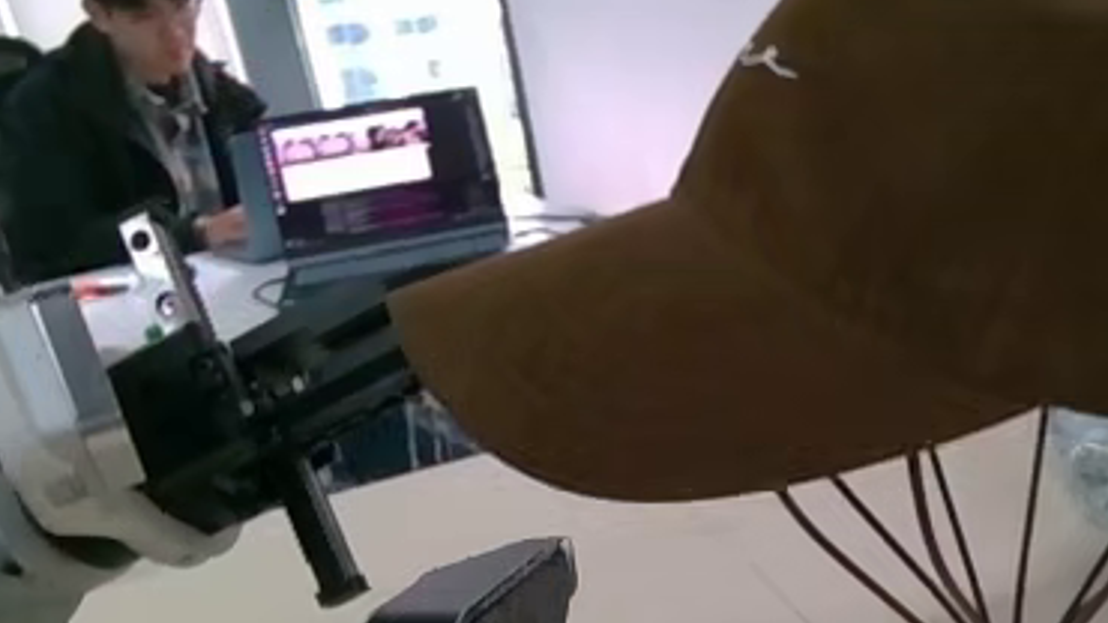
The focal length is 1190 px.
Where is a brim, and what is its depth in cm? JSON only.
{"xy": [624, 357], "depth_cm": 27.4}
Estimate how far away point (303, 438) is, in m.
0.32
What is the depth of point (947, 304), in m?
0.26
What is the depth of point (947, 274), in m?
0.26
